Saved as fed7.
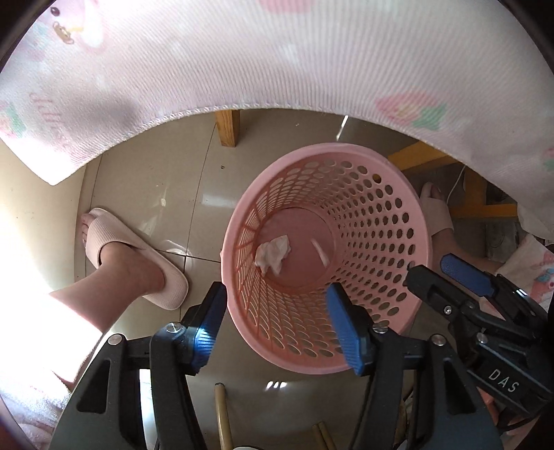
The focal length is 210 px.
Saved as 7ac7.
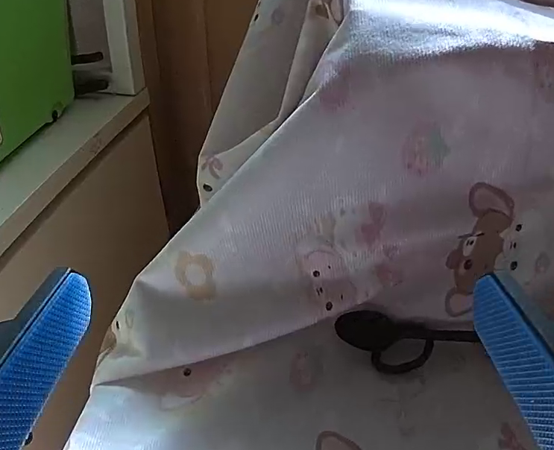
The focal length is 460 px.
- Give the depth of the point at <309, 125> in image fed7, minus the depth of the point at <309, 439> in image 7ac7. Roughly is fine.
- 6 inches.
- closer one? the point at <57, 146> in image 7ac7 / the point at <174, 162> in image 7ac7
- The point at <57, 146> in image 7ac7.
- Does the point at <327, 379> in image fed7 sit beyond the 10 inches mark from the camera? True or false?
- True.
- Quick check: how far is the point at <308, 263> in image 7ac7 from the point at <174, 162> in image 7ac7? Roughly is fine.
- 24 inches.
